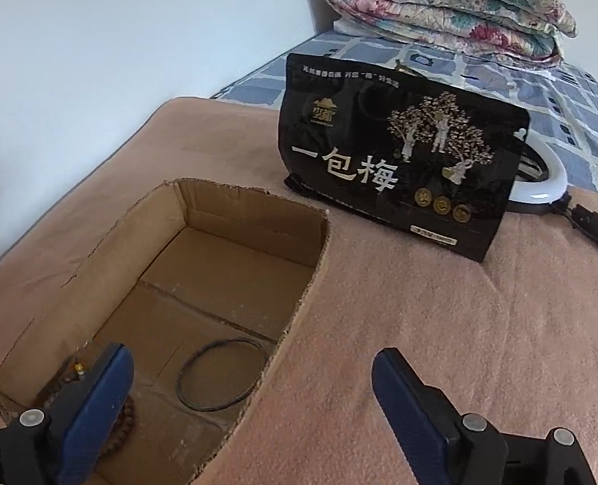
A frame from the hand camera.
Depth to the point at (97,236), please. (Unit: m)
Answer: I'd say 0.355 m.
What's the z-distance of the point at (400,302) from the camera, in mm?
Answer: It's about 287 mm away.
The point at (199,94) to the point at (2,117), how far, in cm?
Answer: Roughly 39.0 cm.
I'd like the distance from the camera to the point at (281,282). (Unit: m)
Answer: 0.301 m or so.
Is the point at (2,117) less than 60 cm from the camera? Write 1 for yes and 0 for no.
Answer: 1
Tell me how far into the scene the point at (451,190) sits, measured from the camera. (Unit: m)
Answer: Depth: 0.291 m.
